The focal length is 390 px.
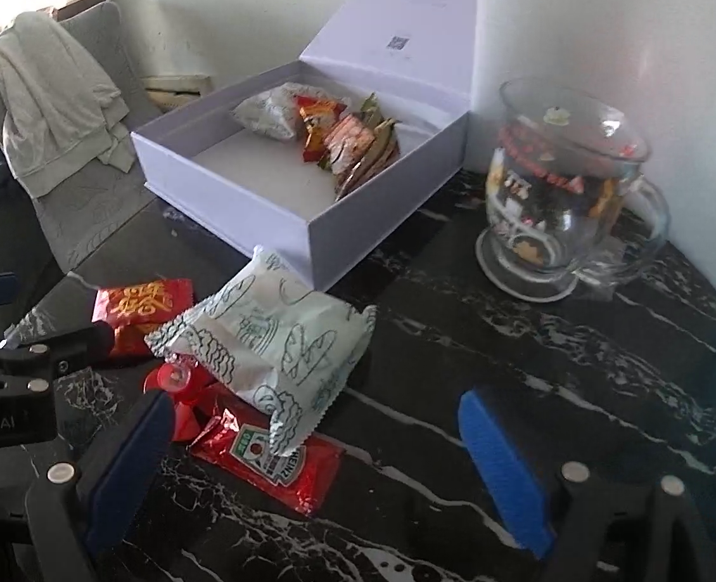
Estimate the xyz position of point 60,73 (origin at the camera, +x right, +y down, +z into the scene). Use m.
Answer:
(-0.636, -0.478, 0.566)

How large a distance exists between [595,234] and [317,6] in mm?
652

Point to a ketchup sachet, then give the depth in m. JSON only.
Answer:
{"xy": [263, 456], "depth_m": 0.167}

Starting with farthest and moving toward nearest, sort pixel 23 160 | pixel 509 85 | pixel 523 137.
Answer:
pixel 23 160 > pixel 509 85 > pixel 523 137

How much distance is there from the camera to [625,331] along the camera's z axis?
0.731 ft

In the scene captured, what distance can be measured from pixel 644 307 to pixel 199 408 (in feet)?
1.012

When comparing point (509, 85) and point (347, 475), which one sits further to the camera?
point (509, 85)

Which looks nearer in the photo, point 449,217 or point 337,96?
point 449,217

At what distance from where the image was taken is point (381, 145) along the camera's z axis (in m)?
0.269

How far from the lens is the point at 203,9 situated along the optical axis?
0.660m

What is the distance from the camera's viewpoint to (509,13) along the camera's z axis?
9.13 inches

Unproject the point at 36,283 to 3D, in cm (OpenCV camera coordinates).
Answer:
(-77.6, -1.3, 71.2)

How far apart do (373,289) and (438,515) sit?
5.53 inches

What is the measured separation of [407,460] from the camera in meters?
0.177

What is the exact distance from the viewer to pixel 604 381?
7.89 inches

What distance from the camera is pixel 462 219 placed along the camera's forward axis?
292 millimetres

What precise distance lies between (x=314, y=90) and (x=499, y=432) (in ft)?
1.185

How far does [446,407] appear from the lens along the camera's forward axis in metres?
0.195
